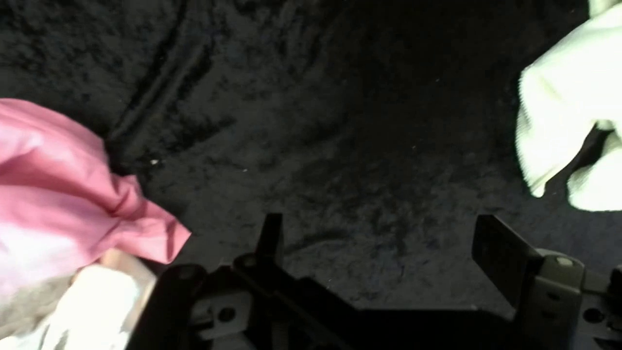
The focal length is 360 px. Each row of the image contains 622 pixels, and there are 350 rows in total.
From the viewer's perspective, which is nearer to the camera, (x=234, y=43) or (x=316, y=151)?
(x=234, y=43)

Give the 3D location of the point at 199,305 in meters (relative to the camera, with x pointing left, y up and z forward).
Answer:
(0.031, -0.035, 0.097)

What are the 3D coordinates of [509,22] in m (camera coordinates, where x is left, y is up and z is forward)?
(-0.151, 0.119, 0.273)

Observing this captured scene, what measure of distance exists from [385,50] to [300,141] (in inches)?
3.90

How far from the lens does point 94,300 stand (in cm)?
28.3

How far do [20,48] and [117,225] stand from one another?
0.507 ft

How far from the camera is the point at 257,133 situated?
299 millimetres

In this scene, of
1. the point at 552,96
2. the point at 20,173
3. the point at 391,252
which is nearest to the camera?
the point at 20,173

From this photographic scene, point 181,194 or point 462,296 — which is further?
point 462,296

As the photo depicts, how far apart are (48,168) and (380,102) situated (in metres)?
0.25

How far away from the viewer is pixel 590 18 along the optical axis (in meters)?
0.27

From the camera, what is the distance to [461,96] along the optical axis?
0.29 metres

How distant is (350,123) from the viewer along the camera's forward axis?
0.976ft

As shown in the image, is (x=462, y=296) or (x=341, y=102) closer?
(x=341, y=102)

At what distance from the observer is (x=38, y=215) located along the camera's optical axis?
225 mm

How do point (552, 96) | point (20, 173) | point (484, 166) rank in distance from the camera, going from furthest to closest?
point (484, 166) → point (552, 96) → point (20, 173)

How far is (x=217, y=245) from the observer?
33.5 centimetres

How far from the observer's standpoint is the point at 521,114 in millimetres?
293

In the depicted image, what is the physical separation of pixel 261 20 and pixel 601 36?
0.824 ft

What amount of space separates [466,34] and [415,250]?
193 mm

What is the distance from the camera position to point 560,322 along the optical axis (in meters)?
0.08

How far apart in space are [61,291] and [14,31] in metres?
0.20

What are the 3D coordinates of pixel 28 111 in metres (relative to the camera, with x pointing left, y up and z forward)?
(0.197, 0.046, 0.249)
